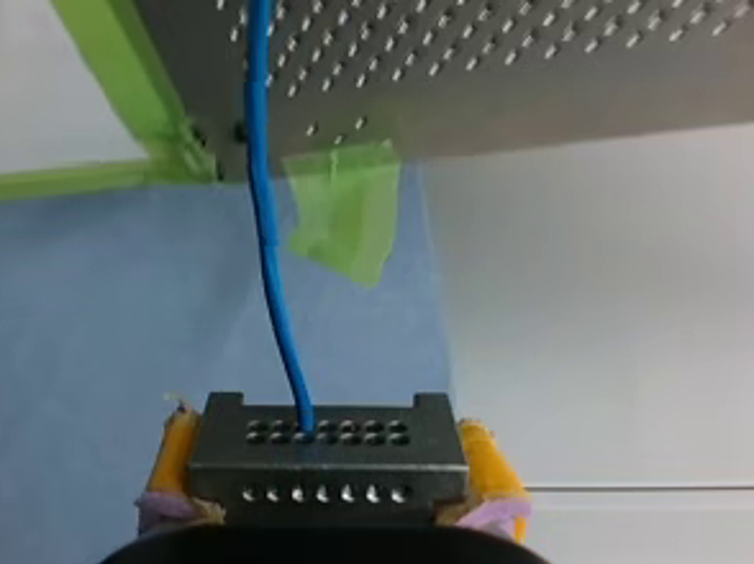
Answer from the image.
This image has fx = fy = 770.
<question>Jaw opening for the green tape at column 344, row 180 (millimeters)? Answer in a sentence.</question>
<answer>From the image, the width of the green tape at column 344, row 180 is estimated at 63 millimetres.</answer>
